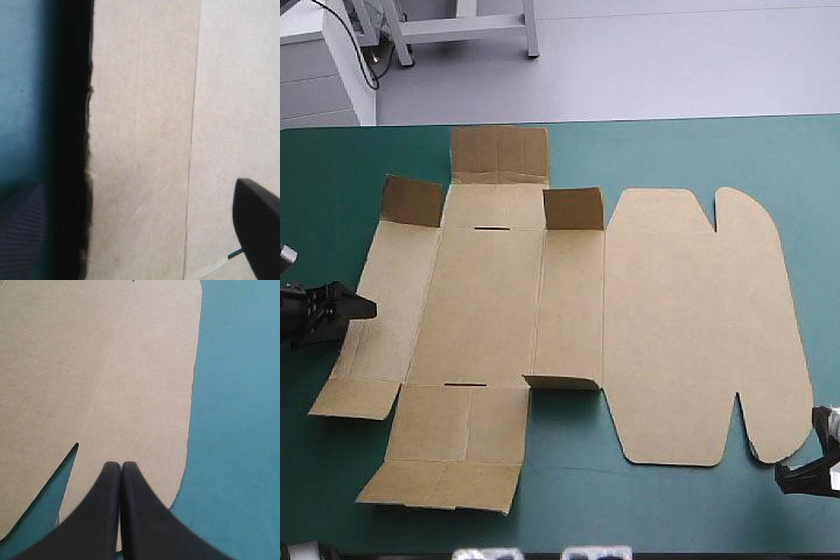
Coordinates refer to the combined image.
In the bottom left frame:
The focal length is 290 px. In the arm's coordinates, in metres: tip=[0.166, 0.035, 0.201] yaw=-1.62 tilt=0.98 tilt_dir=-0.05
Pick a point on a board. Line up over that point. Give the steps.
Board: at (19, 396)
Going straight down, the gripper lands at: (117, 540)
Error right in the picture ≈ -0.101 m
Error up in the picture ≈ 0.130 m
Picture right, in the arm's axes = (cos(yaw), sin(yaw)) = (cos(-1.62), sin(-1.62)) = (-0.049, -0.999)
Picture up, in the arm's axes = (-sin(yaw), cos(yaw)) = (0.999, -0.049)
Move = error right × picture right + error up × picture up = -0.101 × (-0.049, -0.999) + 0.130 × (0.999, -0.049) = (0.135, 0.095) m
Goal = tip + move = (0.166, 0.035) + (0.135, 0.095) = (0.301, 0.130) m
Length of the move = √(0.135² + 0.095²) = 0.165 m
Already lined up (within 0.02 m)? 0.165 ≥ 0.02, so no
